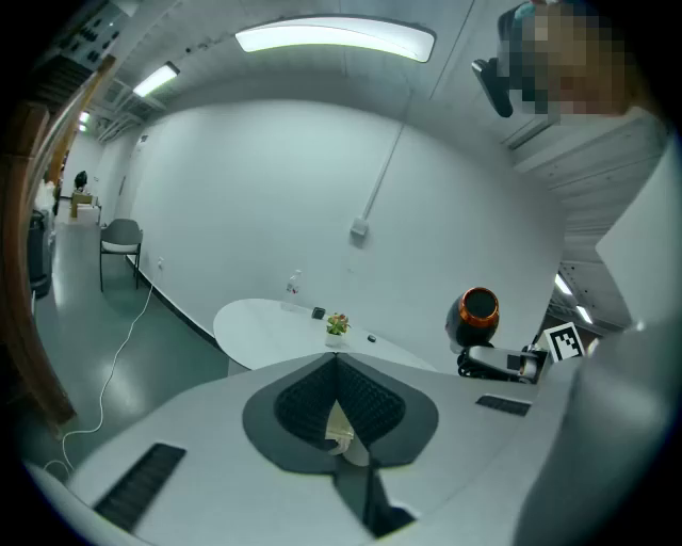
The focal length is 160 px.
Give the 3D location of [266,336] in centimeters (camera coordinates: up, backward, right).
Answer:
(-24.5, -56.3, -28.0)

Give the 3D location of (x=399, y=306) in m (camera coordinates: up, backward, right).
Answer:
(-0.219, -0.991, 0.379)

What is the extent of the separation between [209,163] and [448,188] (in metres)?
1.79

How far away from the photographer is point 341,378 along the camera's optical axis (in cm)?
9.4

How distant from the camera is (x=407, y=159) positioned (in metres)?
0.88

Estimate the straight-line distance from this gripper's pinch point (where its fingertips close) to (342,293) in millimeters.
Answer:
889

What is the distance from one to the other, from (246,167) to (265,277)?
794mm

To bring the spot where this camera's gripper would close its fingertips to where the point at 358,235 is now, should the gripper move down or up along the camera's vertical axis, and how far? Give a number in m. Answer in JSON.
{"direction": "up", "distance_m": 0.280}

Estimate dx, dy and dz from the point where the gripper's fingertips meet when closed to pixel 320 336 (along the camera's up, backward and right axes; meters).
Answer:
(-0.249, -0.619, -0.103)

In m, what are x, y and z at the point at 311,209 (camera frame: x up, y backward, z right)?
(0.388, -0.943, -0.175)

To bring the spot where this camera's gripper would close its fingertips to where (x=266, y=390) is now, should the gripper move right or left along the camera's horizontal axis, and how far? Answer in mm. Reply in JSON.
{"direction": "left", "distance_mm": 40}

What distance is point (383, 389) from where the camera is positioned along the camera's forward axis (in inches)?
2.51

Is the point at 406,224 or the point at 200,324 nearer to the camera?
the point at 406,224

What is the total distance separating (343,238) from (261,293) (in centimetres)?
65.4

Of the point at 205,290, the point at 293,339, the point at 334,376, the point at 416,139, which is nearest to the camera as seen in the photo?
the point at 334,376

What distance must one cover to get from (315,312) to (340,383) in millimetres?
813

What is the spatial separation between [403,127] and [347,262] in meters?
1.03

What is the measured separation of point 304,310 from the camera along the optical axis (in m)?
0.92

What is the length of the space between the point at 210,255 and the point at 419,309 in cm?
153.2

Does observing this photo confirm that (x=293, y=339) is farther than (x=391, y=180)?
No

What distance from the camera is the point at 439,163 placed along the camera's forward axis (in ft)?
2.84

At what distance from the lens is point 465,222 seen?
0.91 metres

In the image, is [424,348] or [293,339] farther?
[424,348]

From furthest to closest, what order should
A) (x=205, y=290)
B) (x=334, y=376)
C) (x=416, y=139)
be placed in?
1. (x=205, y=290)
2. (x=416, y=139)
3. (x=334, y=376)

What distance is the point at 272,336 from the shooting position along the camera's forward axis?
22.81 inches

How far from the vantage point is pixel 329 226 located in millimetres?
950

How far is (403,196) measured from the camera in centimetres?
91.0
